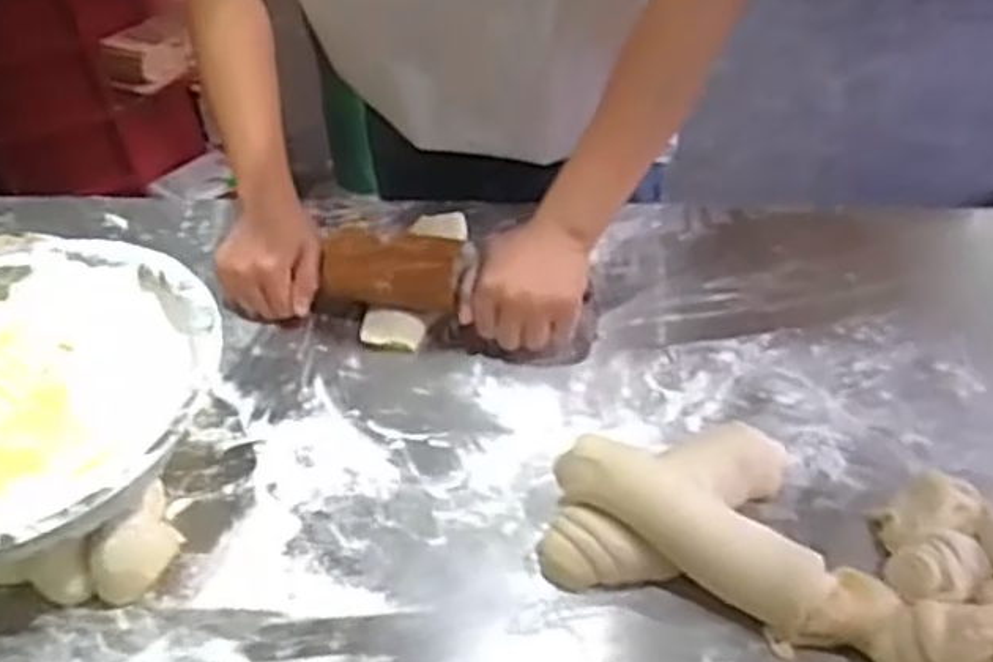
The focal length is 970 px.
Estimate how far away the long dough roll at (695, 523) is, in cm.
61.4
